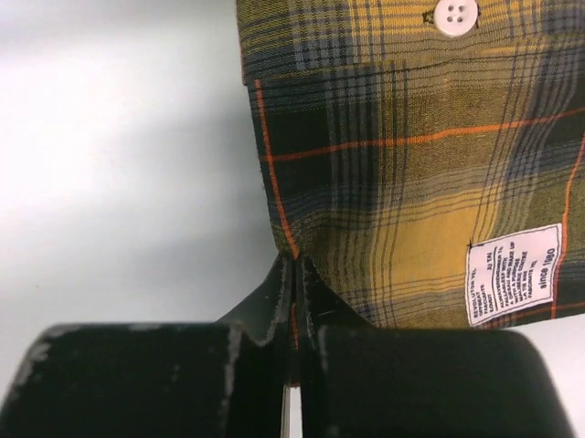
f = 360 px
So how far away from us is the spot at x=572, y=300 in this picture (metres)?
About 0.172m from the camera.

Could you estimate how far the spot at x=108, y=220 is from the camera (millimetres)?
Estimated at 136mm.

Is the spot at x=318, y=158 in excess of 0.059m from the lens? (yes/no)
Yes

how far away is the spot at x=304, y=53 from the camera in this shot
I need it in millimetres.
Somewhere near 115mm.

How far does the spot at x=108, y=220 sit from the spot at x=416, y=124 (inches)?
Estimated: 4.6in.

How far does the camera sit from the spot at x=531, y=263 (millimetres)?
Roughly 161mm from the viewpoint.

